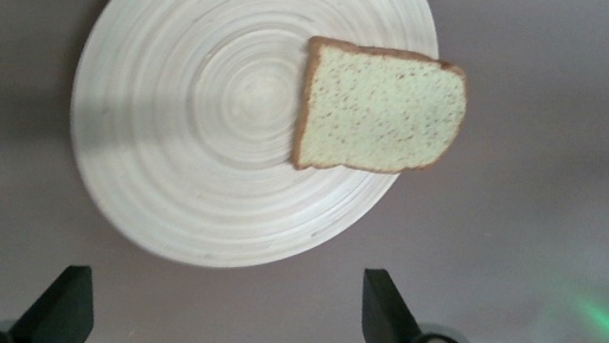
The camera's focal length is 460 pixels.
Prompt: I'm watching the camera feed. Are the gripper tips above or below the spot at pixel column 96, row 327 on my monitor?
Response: above

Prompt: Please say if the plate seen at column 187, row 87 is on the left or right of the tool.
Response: left

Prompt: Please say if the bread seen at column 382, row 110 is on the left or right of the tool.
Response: right

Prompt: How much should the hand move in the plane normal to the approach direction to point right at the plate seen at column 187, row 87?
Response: left: 44mm; up: 58mm

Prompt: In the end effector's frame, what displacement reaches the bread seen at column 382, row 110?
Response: right: 114mm; up: 36mm; forward: 228mm

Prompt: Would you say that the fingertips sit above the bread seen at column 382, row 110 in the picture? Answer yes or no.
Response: no

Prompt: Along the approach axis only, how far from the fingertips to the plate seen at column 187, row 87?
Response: 193mm

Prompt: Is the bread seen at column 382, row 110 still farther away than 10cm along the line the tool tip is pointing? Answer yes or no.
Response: yes

